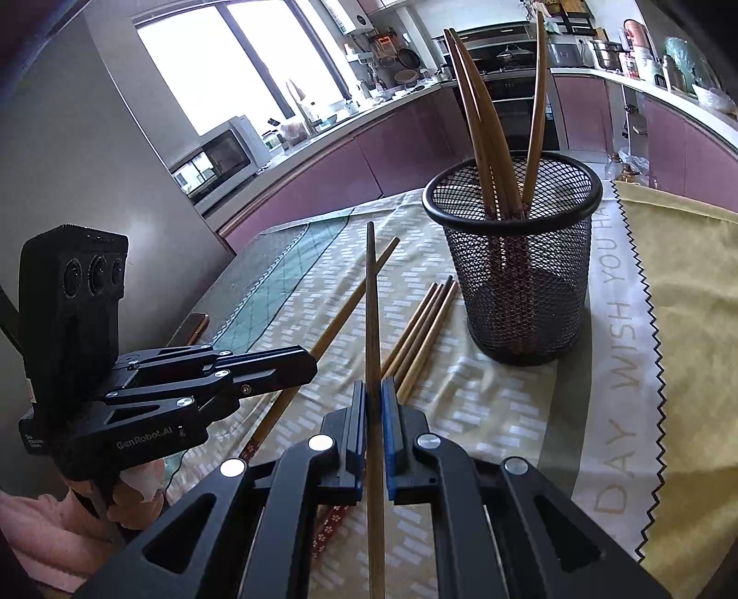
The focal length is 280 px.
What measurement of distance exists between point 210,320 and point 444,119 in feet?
7.544

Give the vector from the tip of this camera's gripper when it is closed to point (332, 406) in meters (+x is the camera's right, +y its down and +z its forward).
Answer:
(-0.028, 0.024, 0.061)

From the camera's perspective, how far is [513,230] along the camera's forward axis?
0.088m

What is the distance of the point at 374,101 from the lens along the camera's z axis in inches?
63.13

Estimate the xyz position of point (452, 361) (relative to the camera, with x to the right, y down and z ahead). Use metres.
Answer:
(0.051, 0.027, 0.174)

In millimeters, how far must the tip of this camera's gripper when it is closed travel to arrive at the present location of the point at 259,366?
59

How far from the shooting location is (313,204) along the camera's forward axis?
0.906 m

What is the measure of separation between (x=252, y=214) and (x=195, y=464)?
2.329ft

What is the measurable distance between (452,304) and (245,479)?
180 mm

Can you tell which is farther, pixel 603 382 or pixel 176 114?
pixel 176 114

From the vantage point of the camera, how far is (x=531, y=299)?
115mm

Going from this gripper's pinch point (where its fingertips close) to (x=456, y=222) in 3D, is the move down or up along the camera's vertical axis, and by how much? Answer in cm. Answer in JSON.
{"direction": "up", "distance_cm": 7.4}

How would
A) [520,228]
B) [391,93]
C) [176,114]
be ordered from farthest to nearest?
[391,93], [176,114], [520,228]

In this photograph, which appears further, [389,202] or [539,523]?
[389,202]

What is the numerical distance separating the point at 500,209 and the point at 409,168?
1478 mm

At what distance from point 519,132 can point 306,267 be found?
2280 mm

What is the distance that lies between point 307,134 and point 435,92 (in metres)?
1.134

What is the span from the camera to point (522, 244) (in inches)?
3.70

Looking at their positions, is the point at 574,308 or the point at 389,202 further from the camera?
the point at 389,202

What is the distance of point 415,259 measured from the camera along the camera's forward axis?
0.261 meters

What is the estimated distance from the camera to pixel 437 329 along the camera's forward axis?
0.635 ft

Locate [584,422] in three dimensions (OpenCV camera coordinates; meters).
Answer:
(0.111, 0.054, 0.109)

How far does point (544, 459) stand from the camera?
10.9 cm

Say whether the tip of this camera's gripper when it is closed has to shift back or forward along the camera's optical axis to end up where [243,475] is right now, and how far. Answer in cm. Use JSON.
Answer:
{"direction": "back", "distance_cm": 6.6}

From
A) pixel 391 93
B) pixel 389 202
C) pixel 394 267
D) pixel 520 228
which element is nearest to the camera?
pixel 520 228

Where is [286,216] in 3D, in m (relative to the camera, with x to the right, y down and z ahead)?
(-0.267, -0.325, 0.827)

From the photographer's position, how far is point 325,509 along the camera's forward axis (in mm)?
136
